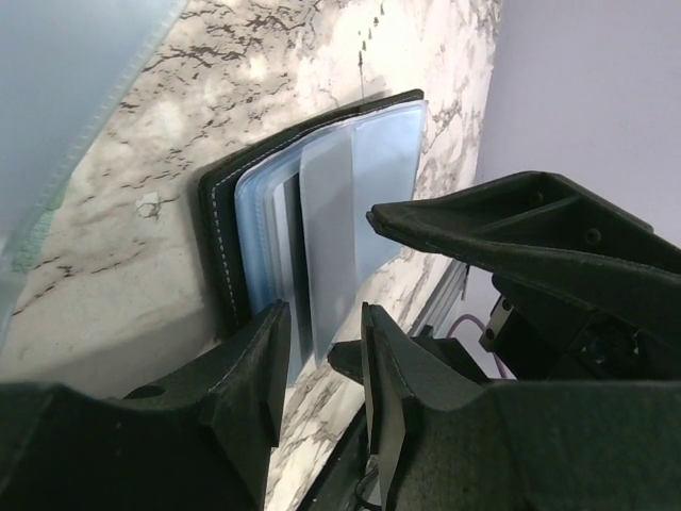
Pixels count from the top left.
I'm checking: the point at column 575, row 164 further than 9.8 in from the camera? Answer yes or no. yes
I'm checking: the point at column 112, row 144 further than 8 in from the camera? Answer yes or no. no
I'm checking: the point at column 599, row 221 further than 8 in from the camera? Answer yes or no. no
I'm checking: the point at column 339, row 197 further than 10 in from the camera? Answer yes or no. no
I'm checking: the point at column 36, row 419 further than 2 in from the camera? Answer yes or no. no
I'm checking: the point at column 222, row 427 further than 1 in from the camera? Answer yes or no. yes
